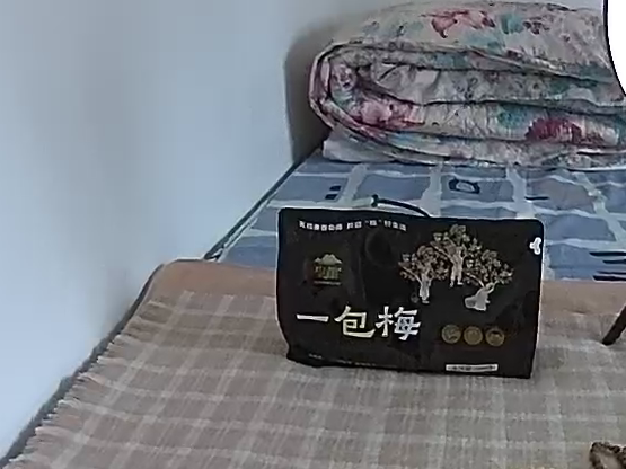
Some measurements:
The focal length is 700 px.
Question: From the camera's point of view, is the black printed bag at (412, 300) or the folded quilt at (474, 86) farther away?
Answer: the folded quilt

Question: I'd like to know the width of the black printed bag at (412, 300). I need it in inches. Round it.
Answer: ~6 in

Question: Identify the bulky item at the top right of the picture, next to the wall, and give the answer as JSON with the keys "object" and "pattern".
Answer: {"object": "folded quilt", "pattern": "floral"}

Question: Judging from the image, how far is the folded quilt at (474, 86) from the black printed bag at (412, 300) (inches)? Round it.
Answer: ~33 in

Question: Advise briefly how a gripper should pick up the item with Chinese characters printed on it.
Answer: Lift it by its top handle.

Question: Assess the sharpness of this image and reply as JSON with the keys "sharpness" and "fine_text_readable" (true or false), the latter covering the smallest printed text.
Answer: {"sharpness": "somewhat soft", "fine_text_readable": false}

